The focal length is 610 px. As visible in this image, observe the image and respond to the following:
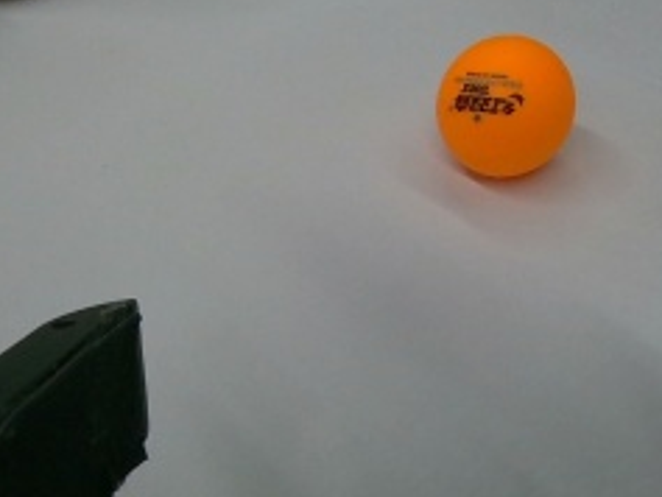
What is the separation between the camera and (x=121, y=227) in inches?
7.56

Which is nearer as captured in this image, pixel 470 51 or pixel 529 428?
pixel 529 428

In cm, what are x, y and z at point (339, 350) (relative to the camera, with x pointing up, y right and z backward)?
(-2.5, 0.2, -15.1)

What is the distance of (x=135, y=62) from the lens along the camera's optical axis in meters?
0.254

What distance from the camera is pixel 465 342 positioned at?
14.7cm

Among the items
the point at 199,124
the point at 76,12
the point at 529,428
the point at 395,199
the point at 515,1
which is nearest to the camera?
the point at 529,428

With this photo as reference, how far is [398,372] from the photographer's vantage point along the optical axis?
5.69 inches

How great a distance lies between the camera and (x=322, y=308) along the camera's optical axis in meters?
0.160

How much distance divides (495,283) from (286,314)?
0.183 feet

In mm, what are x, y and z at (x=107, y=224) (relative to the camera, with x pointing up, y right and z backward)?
(7, -68, -193)

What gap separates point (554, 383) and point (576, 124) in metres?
0.097

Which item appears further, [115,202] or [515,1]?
[515,1]

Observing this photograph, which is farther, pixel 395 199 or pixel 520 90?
pixel 395 199

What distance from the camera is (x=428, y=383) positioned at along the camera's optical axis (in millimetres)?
141

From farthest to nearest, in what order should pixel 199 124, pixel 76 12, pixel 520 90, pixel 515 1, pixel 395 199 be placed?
pixel 76 12, pixel 515 1, pixel 199 124, pixel 395 199, pixel 520 90

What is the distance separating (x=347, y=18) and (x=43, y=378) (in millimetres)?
226

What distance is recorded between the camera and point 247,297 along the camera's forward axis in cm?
16.7

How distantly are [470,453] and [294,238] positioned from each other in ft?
0.262

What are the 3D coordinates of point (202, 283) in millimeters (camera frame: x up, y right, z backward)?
(-10, -35, -172)

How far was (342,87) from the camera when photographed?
0.733ft

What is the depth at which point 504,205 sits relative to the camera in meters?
0.174

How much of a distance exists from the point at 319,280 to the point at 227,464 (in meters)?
0.054

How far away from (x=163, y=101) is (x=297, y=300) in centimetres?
11.0
